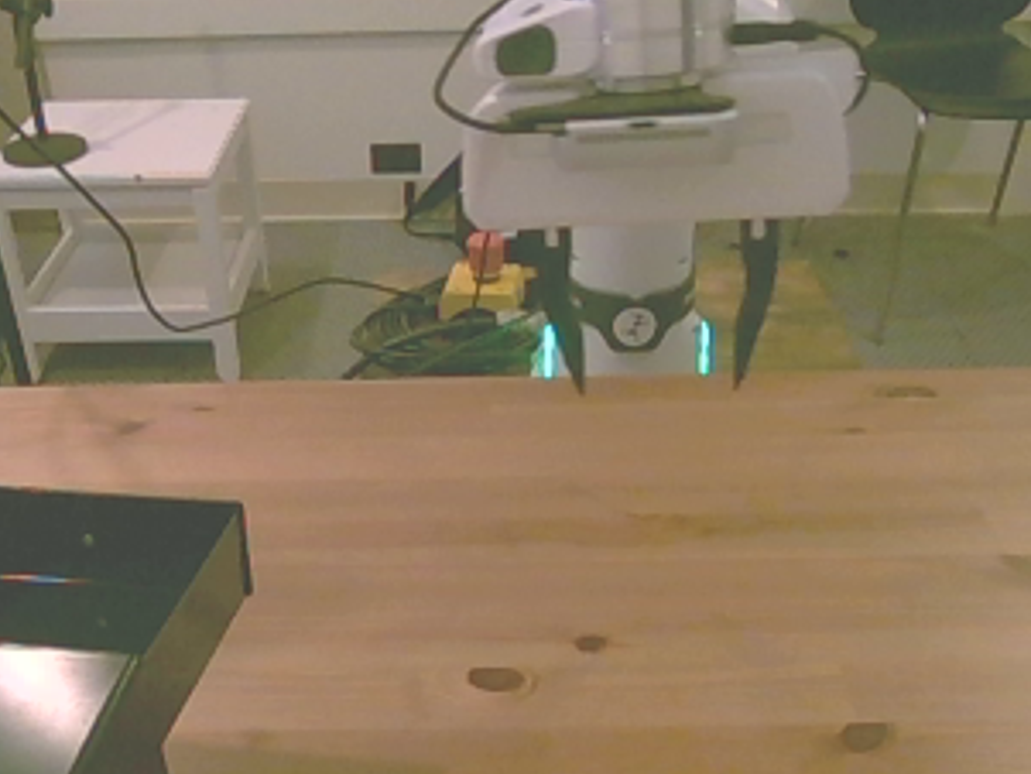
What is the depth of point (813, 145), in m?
0.661
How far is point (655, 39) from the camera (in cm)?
63.0
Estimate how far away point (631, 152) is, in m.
0.680
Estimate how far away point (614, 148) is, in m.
0.681
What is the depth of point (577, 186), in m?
0.693
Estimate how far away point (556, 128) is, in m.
0.685
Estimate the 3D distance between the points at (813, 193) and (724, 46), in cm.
8.6
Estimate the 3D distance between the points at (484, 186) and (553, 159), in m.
0.038
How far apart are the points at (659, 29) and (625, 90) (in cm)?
3.7
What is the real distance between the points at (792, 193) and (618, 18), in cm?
12.6
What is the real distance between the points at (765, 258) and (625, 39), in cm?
13.9
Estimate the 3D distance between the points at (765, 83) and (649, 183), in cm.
7.3
